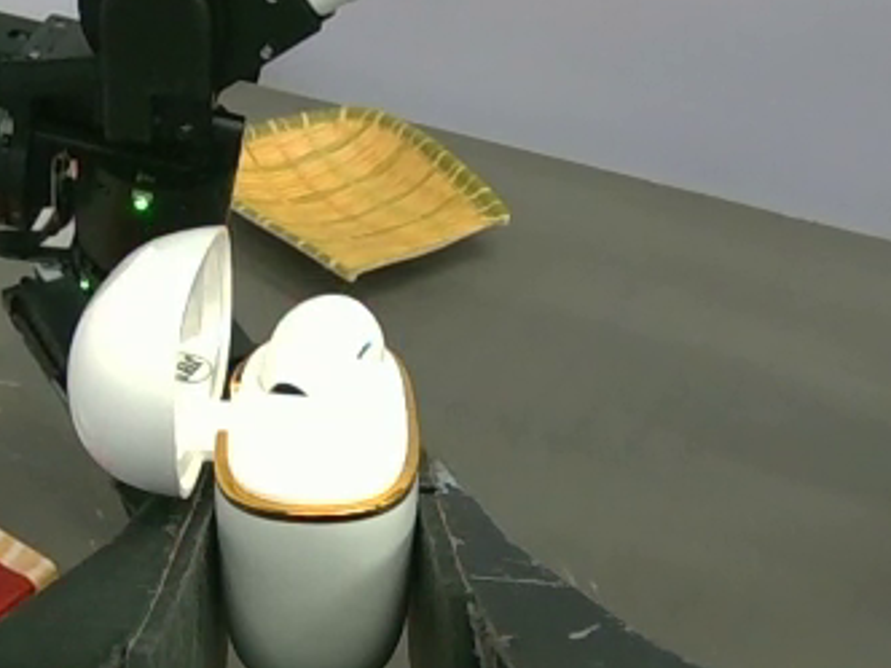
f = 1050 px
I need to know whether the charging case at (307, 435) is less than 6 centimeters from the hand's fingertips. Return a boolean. true
